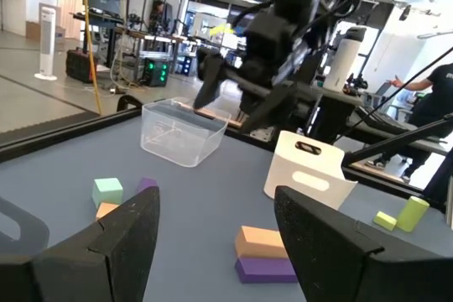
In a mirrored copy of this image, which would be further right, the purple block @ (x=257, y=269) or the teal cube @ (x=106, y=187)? the teal cube
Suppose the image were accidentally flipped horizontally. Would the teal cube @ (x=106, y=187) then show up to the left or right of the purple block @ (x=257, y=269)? right
